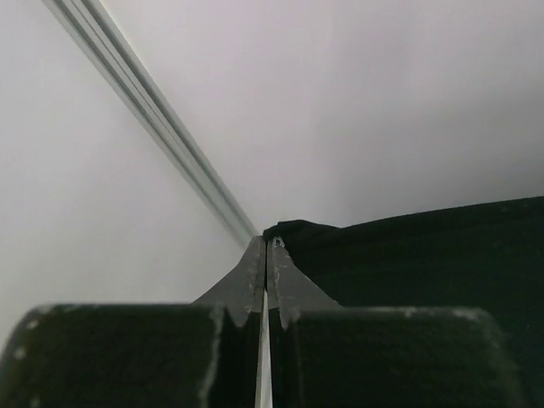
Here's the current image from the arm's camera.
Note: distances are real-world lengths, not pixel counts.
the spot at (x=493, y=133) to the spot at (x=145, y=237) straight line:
40.3 centimeters.
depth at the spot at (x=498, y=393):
3.0 centimeters.
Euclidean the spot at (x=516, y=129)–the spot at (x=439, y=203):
13.6 centimeters.
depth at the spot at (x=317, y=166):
45.8 centimeters.
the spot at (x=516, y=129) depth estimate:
36.3 centimeters.
